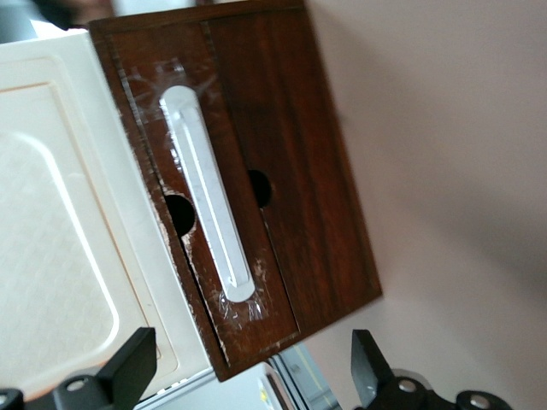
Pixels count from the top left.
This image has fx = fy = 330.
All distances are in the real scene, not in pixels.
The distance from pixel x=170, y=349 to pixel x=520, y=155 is 33.5 centimeters.
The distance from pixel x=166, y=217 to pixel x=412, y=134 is 22.8 centimeters.
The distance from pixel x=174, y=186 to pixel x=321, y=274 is 18.4 centimeters.
